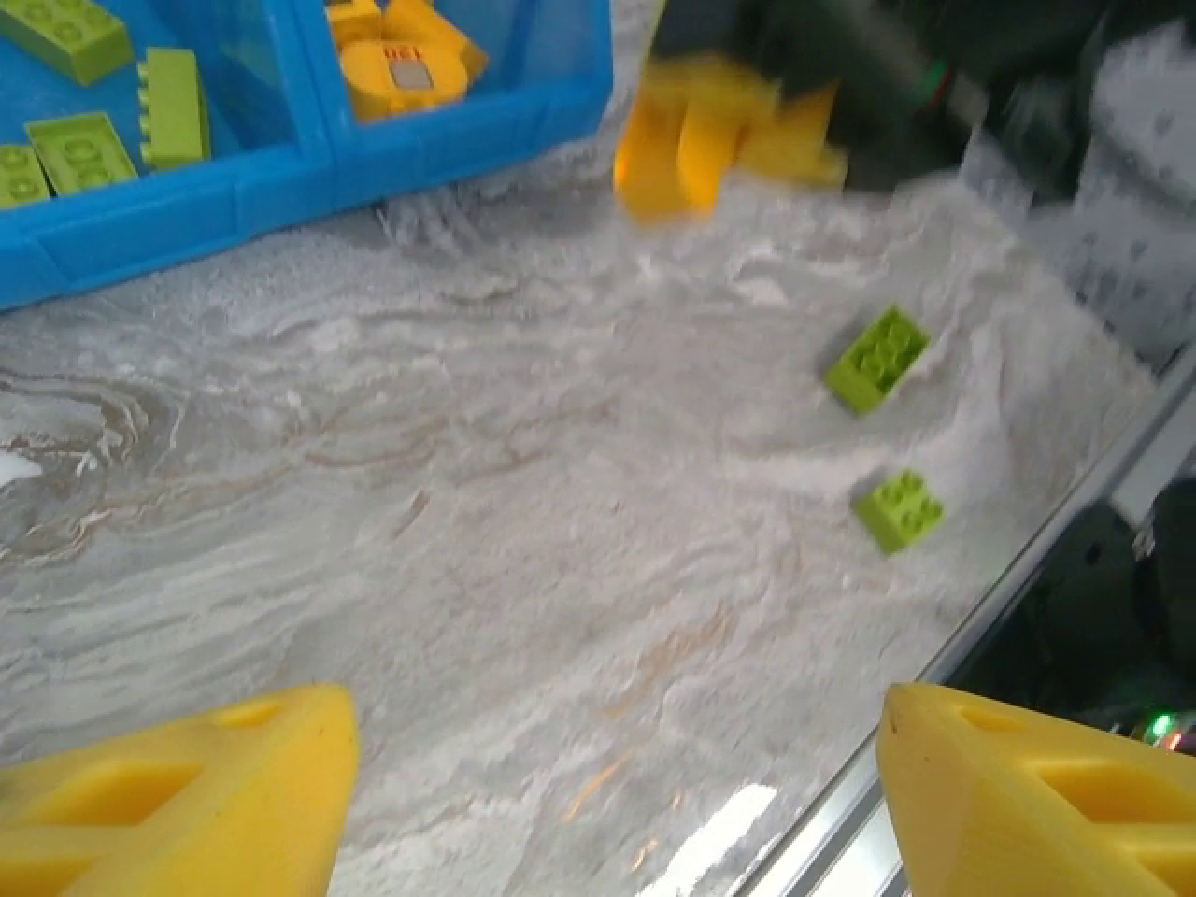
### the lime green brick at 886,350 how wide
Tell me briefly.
The lime green brick at 886,350 is roughly 0.031 metres across.

